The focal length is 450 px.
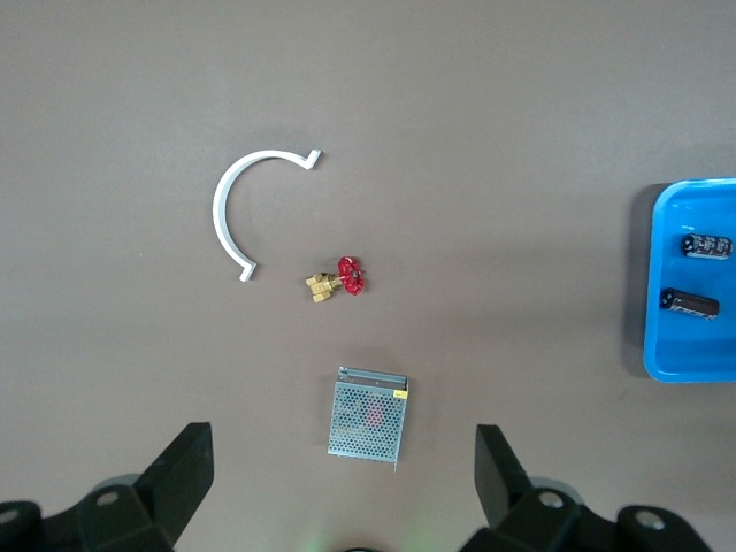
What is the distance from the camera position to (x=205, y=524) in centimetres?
70.0

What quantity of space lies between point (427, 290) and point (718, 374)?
1.310ft

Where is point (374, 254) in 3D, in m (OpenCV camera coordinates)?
(0.004, -0.036, 0.606)

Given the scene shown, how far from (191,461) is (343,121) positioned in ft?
1.680

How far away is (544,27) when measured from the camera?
1.779 ft

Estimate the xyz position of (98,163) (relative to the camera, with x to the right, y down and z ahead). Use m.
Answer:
(-0.371, -0.159, 0.600)

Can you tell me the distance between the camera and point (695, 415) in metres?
0.627

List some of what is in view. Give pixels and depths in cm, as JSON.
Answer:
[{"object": "metal box", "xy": [369, 414], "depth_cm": 61.5}]

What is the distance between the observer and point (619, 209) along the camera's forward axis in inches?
22.82

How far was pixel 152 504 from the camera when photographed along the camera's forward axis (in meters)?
0.114

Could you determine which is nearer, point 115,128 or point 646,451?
point 115,128

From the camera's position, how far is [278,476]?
2.222 feet

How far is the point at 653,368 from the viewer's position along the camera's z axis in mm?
584

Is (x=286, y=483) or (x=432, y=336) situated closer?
(x=432, y=336)

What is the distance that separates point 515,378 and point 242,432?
0.410 meters

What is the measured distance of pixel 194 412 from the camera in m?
0.663

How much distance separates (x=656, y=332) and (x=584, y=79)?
0.335 meters

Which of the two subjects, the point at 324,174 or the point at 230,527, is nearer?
the point at 324,174
